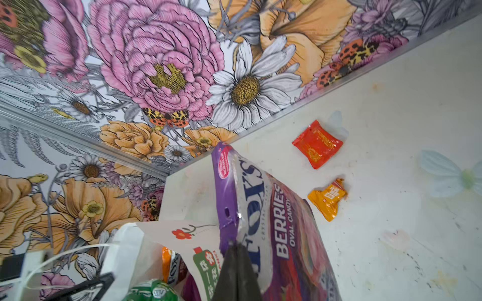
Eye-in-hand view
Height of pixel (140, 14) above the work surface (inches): 16.4
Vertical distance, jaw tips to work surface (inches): 13.4
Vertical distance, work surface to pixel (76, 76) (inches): 18.2
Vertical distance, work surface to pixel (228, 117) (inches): 3.0
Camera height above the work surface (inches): 16.7
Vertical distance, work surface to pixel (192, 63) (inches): 11.1
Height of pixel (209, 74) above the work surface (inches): 9.2
